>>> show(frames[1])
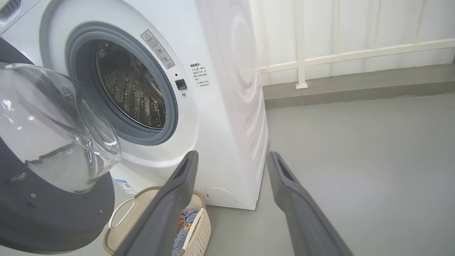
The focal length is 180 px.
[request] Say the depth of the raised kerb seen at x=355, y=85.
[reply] 100.7 centimetres
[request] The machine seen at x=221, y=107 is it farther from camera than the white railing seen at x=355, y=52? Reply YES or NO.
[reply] NO
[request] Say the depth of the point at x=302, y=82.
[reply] 114.2 centimetres
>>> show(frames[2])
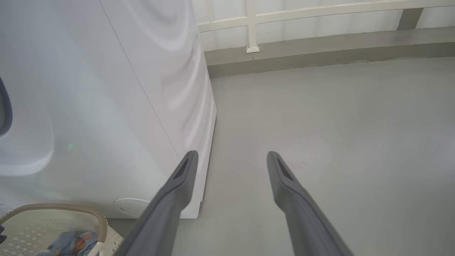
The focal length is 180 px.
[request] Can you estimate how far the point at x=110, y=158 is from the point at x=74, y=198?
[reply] 20.0 centimetres
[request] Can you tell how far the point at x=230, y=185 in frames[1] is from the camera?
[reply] 53.3 centimetres
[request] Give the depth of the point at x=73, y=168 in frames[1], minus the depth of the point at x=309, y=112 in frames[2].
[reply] -34.1 centimetres
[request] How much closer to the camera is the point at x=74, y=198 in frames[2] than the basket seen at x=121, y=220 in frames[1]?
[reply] 21.1 centimetres
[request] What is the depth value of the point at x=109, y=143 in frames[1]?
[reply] 37.9 centimetres
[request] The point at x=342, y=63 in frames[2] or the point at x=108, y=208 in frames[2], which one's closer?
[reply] the point at x=108, y=208 in frames[2]
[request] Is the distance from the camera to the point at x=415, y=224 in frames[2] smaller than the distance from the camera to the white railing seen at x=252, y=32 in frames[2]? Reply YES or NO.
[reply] YES
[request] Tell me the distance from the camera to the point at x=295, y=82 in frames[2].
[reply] 81.9 centimetres
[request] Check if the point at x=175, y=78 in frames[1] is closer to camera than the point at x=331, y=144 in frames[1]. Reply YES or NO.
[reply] YES
